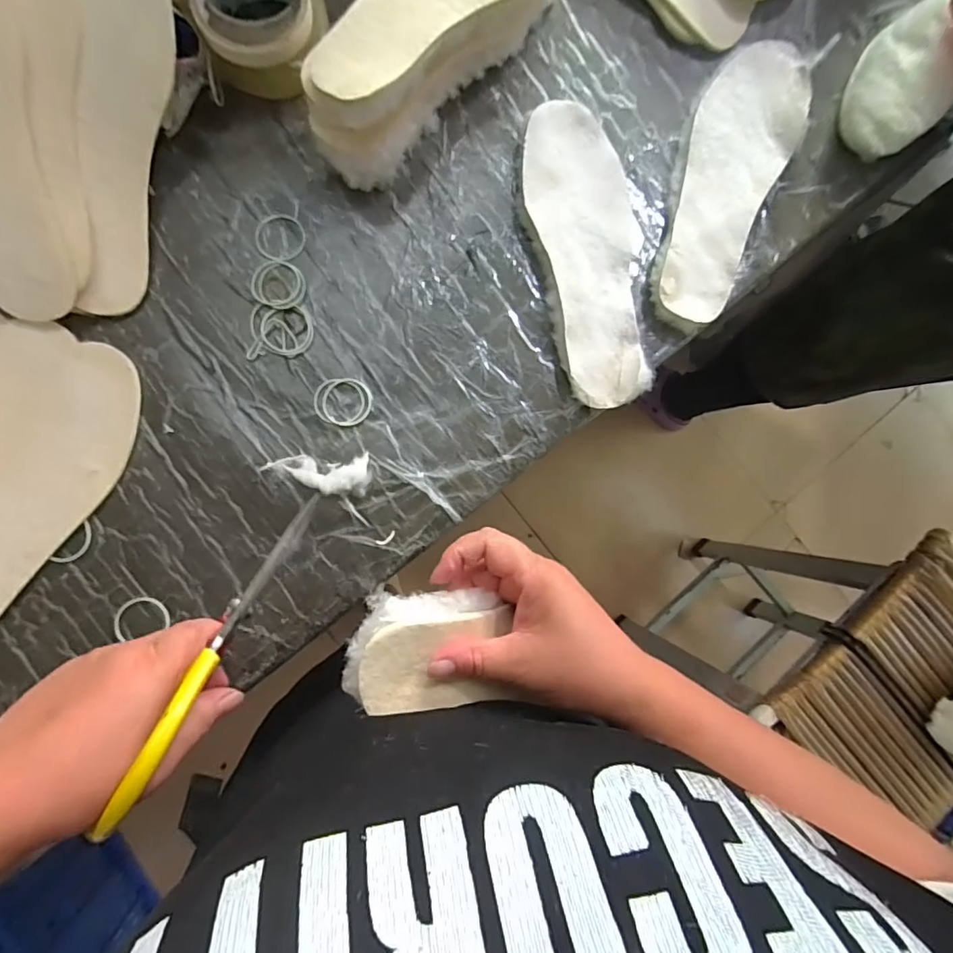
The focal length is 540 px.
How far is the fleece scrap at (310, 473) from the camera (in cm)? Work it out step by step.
Edges: (260, 470), (368, 466)
Real size ≈ 9.1 cm
Size in the image = √((368 − 260)² + (470 − 466)²) = 108 px
Depth = focal length × real size / size in the image = 540 × 9.1 / 108 = 45.5 cm
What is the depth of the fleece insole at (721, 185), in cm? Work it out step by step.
Edges: (786, 43), (659, 317)
Real size ≈ 27.4 cm
Size in the image = √((786 − 659)² + (317 − 43)²) = 302 px
Depth = focal length × real size / size in the image = 540 × 27.4 / 302 = 49.0 cm
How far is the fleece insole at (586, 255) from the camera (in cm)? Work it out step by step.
Edges: (549, 101), (629, 403)
Real size ≈ 27.7 cm
Size in the image = √((629 − 549)² + (403 − 101)²) = 312 px
Depth = focal length × real size / size in the image = 540 × 27.7 / 312 = 47.9 cm
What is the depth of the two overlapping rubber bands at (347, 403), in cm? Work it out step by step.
Edges: (312, 402), (374, 402)
Real size ≈ 5.3 cm
Size in the image = 374 − 312 = 62 px
Depth = focal length × real size / size in the image = 540 × 5.3 / 62 = 46.2 cm
